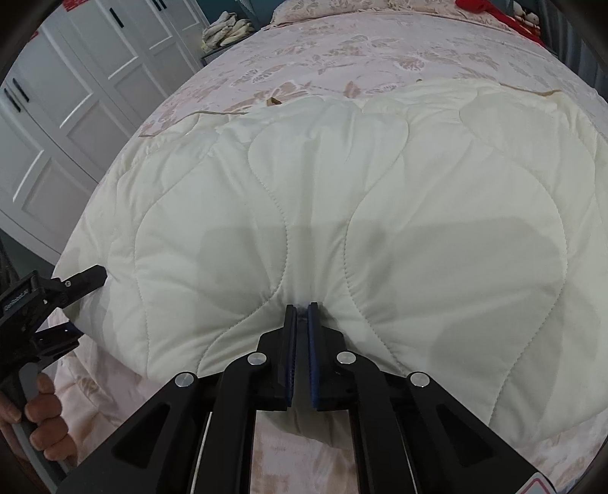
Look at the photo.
Determine whether the spot at (203, 290) is located at a distance greater than 9 cm from the camera.

Yes.

What depth would a depth sensor at the camera report for the cream quilted comforter at (380, 197), in centimeters?

13.4 cm.

So how far away from us is the spot at (303, 307) in this picture, in centimeters?

11.8 cm.

What's the camera depth reading for the spot at (438, 200), in centimeters?

12.1 cm.

Along the camera's depth axis, how much farther is the spot at (161, 127) than the spot at (386, 339), in centimeters?

29.5 cm.

